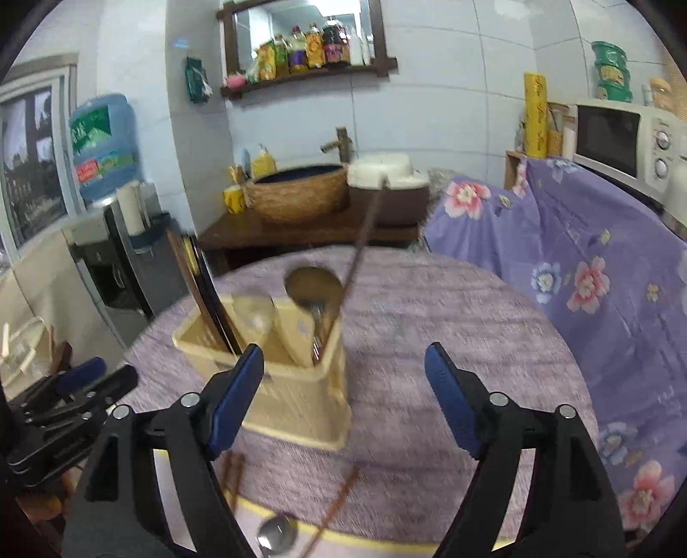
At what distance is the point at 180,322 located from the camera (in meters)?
0.452

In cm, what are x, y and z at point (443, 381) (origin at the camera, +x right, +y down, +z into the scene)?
(3.9, 4.1, 9.3)

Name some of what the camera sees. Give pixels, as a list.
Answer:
- metal spoon (277, 535)
- single chopstick (333, 511)

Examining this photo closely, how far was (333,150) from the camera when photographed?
1.058 m

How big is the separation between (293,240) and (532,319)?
66.3cm

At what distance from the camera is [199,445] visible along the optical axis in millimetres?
54

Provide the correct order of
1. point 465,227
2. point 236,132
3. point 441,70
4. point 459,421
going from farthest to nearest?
point 236,132 > point 441,70 > point 465,227 > point 459,421

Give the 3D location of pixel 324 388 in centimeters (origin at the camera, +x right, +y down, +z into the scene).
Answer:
(-1.4, 7.8, 17.3)

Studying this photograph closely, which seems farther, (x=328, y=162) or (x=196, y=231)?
(x=328, y=162)

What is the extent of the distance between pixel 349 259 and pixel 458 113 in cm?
86.9

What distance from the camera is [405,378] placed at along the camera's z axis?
317 millimetres

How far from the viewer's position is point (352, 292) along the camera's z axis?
1.595 feet

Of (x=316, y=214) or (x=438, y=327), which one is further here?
(x=316, y=214)

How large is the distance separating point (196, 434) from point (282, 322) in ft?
0.588

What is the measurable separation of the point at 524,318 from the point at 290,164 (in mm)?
1091

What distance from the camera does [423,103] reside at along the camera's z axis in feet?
2.948

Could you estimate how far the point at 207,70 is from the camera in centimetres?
75.8

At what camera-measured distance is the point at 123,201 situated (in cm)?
59.9
